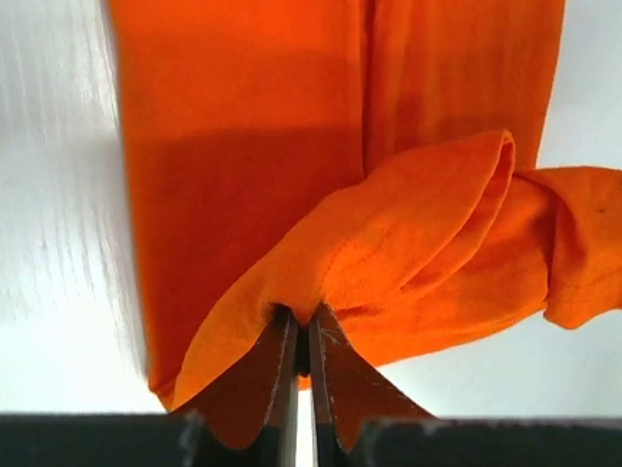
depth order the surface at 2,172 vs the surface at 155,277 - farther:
surface at 155,277
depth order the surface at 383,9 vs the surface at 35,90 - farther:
surface at 383,9
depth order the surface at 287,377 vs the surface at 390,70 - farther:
surface at 390,70
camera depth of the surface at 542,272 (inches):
8.6
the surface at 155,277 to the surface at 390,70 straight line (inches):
5.1
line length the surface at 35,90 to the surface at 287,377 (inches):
5.9
